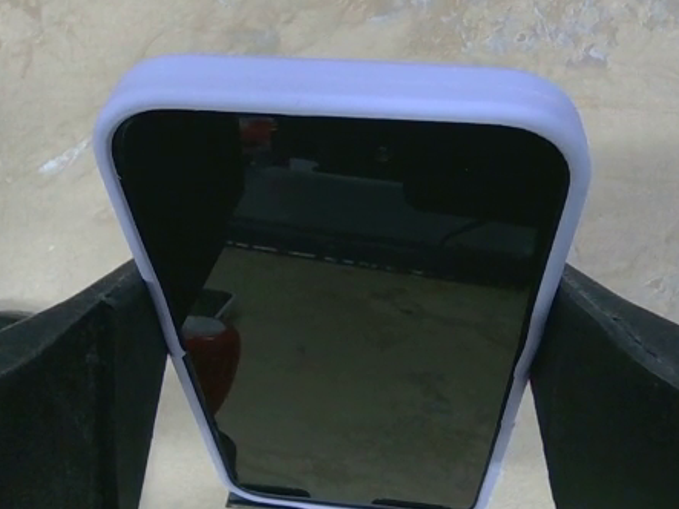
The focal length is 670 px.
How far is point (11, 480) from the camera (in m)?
0.075
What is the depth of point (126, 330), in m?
0.112
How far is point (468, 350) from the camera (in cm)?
12.7
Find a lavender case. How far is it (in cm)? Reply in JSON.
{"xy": [348, 197], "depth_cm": 10.2}
